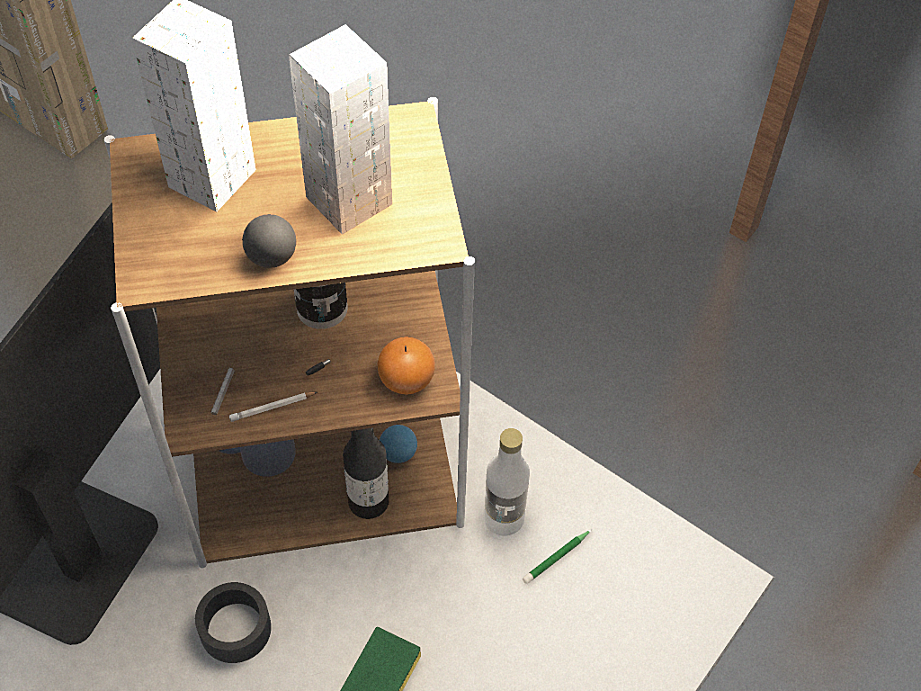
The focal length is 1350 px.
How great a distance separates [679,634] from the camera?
1889 mm

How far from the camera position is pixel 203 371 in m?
1.742

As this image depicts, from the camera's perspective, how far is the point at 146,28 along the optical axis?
1.331 metres

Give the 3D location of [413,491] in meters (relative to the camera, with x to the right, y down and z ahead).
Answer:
(-0.070, 0.216, 1.997)

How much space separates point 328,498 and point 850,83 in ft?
7.432

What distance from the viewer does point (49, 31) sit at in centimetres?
313.7

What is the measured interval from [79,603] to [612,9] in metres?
2.490

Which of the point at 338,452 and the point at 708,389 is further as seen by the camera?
the point at 708,389

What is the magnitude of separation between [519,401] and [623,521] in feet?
3.567

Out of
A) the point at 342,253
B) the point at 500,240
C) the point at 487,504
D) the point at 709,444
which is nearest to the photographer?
the point at 342,253

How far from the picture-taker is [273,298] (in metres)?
1.808

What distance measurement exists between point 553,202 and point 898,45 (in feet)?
3.701

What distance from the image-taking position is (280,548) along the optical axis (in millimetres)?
1943

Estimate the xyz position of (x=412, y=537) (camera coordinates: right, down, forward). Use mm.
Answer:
(-70, 279, 1966)

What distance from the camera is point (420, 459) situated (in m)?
2.028

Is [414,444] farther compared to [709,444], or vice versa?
[709,444]

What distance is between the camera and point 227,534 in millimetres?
1954
